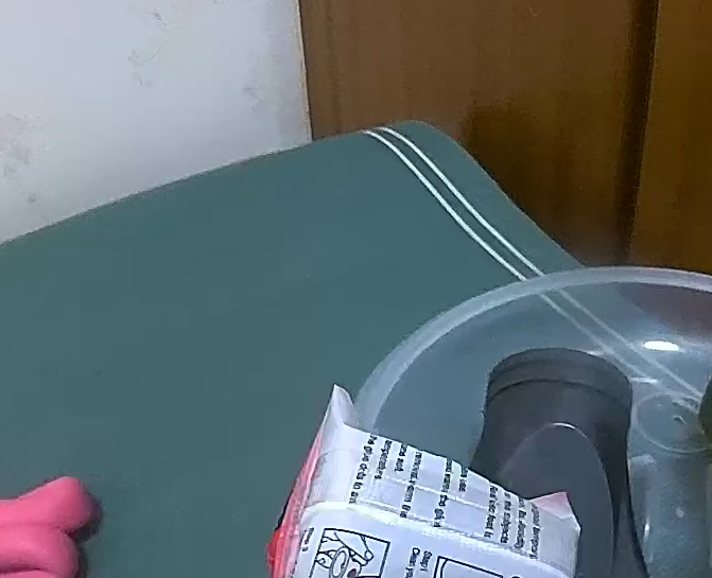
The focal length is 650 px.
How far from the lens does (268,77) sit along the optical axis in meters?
0.65

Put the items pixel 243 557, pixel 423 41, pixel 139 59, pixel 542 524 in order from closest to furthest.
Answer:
pixel 542 524 < pixel 243 557 < pixel 423 41 < pixel 139 59

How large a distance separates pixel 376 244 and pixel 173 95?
370 mm

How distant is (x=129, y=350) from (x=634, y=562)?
9.13 inches

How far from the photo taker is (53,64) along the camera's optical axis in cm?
53.5

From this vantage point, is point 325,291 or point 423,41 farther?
point 423,41

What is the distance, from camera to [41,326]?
12.13 inches

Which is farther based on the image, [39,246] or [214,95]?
[214,95]

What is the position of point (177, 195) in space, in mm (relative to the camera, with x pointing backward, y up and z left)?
(-377, 58, 105)

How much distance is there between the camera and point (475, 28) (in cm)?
39.8

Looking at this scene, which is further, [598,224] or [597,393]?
[598,224]

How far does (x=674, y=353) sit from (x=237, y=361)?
7.63 inches

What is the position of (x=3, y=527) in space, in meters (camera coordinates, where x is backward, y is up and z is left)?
(-0.192, -0.075, 0.124)

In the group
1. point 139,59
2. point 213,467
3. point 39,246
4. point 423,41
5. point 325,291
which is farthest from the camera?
point 139,59

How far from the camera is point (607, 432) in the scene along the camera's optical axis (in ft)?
0.59

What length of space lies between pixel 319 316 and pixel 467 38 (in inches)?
8.88

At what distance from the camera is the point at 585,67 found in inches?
13.01

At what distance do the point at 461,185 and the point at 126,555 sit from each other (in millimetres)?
268

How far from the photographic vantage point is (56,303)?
31.9 cm

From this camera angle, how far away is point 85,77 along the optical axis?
0.56 m

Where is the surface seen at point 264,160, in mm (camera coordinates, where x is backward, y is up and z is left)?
(-399, 80, 57)

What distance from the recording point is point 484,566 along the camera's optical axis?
0.10 metres

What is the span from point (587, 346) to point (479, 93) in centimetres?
21.7
